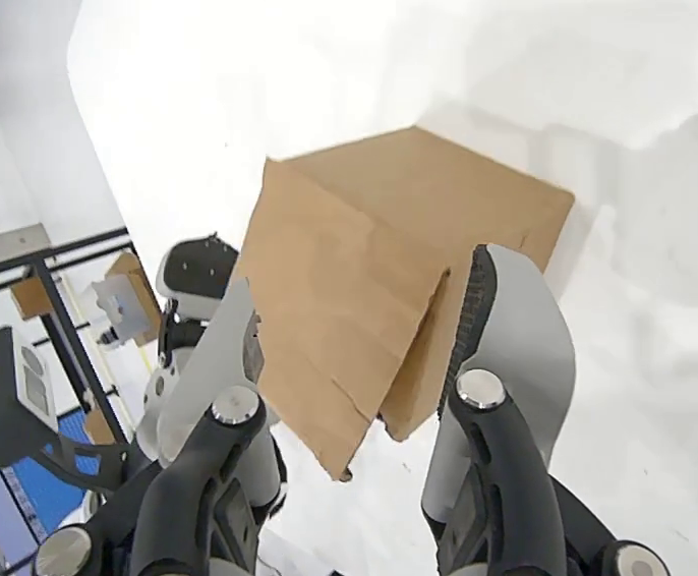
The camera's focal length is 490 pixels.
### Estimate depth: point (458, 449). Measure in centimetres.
8.3 cm

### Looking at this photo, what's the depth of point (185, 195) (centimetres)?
42.2 cm

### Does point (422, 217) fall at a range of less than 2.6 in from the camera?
no

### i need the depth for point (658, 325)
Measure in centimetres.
16.9 cm

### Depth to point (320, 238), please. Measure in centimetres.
14.7 cm

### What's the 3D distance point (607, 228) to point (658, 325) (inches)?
1.6 in

